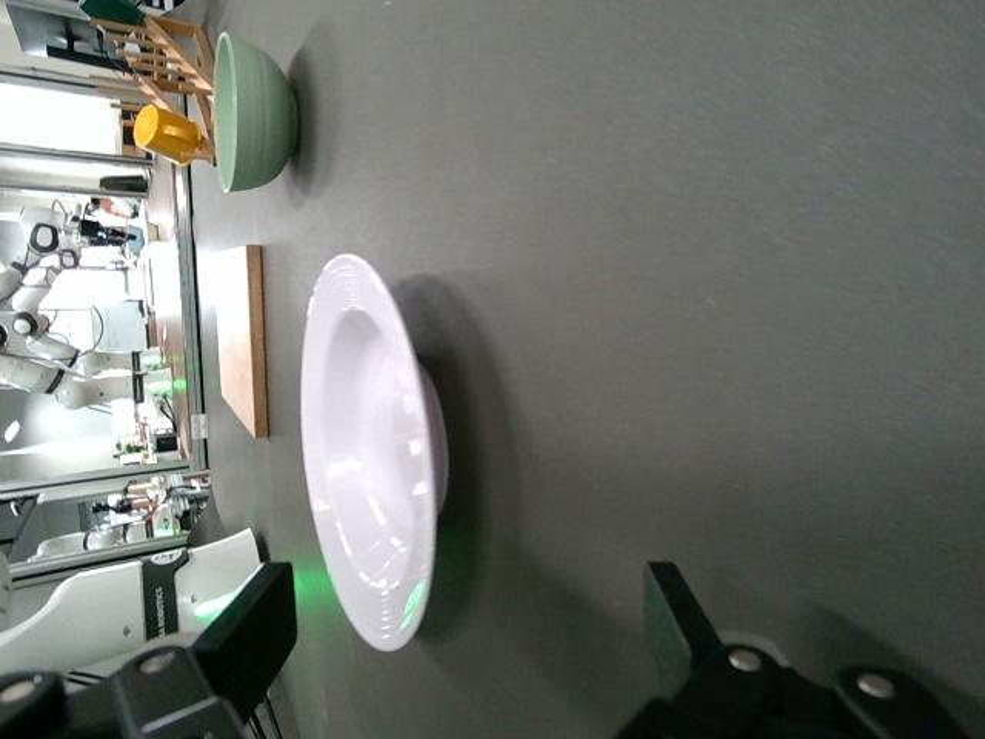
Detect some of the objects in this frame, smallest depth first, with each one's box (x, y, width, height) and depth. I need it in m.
1. green bowl: [214, 32, 83, 160], 0.483 m
2. wooden cutting board: [212, 245, 57, 192], 0.767 m
3. yellow mug: [134, 105, 68, 61], 0.893 m
4. wooden dish rack: [91, 15, 124, 150], 0.990 m

